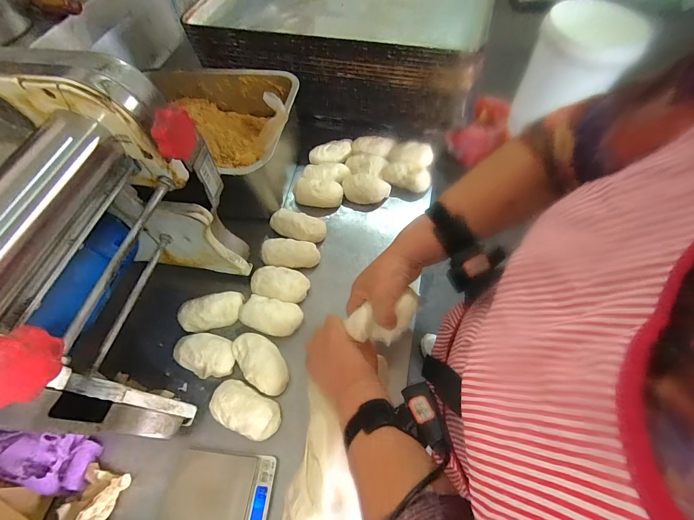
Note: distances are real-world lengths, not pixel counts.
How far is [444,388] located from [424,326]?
2.896 ft

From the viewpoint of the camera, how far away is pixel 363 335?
41.3cm

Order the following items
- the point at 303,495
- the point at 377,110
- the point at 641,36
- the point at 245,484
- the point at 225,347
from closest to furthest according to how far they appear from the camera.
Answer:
1. the point at 303,495
2. the point at 245,484
3. the point at 225,347
4. the point at 377,110
5. the point at 641,36

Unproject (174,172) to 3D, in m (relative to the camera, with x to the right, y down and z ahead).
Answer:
(-0.177, -0.091, 0.357)

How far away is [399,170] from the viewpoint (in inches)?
25.53

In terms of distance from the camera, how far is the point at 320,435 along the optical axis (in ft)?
1.367

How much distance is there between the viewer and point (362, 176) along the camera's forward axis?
630mm

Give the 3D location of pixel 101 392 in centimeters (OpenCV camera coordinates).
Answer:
(-23.0, 12.5, 33.4)

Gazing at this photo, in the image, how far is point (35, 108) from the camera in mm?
303

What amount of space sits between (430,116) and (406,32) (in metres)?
0.194

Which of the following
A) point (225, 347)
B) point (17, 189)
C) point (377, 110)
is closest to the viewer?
point (17, 189)

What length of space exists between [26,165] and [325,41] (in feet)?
1.675

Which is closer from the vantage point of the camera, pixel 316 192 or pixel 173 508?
pixel 173 508

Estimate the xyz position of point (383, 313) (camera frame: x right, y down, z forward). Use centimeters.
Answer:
(4.3, 6.1, 38.8)

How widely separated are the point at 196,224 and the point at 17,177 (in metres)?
0.182

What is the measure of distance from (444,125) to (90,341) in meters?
0.719

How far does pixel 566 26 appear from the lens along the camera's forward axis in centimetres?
121.7

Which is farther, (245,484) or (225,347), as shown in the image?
(225,347)

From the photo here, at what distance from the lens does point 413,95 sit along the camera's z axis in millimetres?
653

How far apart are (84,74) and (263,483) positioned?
1.525 feet

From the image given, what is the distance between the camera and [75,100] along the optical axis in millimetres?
285

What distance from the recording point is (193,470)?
0.435 metres

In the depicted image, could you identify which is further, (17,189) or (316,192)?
(316,192)
